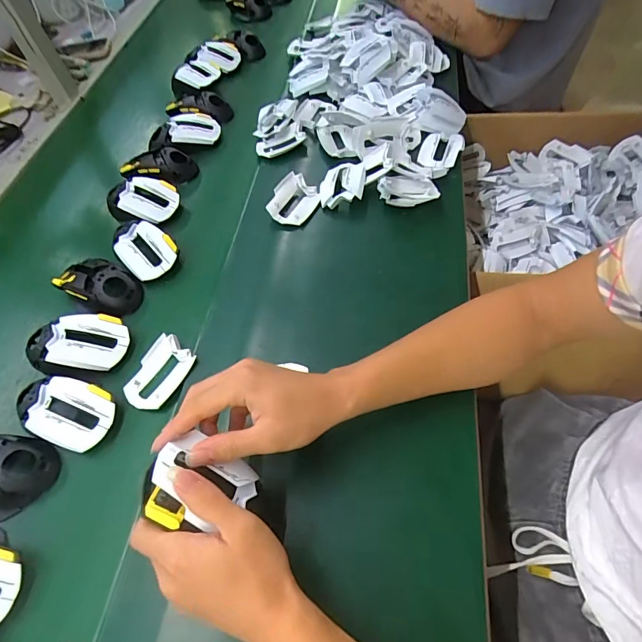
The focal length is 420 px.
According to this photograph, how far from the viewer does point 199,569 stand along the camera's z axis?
0.894 ft

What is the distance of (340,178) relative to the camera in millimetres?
588

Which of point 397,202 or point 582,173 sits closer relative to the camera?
point 397,202

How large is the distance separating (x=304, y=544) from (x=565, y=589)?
0.276m

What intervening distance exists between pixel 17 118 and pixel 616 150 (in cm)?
106.4

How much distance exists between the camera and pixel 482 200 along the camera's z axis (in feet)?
2.385

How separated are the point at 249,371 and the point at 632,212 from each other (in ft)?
2.258

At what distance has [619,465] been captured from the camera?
380 millimetres

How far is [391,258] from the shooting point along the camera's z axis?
20.70 inches

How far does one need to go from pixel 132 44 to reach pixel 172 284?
0.677 meters

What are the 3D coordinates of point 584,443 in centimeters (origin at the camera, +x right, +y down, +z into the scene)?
(27.8, 12.9, 43.9)

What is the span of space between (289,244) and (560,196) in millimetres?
459

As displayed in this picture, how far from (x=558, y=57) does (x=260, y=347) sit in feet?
2.517

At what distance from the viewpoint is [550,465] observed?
465 mm

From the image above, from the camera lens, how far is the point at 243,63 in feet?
2.762

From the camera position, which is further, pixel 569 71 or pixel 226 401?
pixel 569 71

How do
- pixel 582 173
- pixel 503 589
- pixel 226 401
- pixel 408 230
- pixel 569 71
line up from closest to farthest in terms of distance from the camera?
pixel 226 401 < pixel 503 589 < pixel 408 230 < pixel 582 173 < pixel 569 71

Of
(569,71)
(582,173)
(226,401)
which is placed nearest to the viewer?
(226,401)

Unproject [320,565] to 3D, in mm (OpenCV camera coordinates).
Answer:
(0, 204, 348)

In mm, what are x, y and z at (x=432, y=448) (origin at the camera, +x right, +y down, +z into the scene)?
(104, 120, 391)

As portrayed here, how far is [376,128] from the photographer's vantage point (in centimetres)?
59.4

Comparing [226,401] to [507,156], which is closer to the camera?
[226,401]

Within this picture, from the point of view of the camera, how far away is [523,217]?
0.666m
